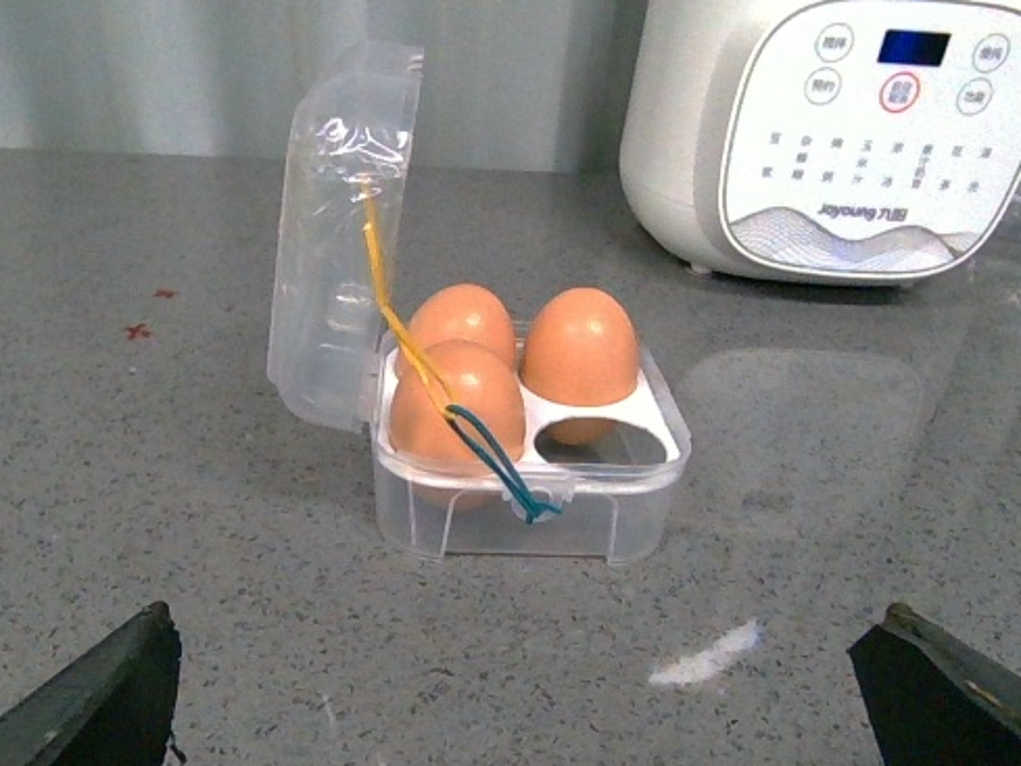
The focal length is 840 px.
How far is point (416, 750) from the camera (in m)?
0.204
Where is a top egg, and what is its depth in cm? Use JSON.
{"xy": [466, 312], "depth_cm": 28.5}
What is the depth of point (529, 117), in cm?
66.7
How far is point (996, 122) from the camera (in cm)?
40.0
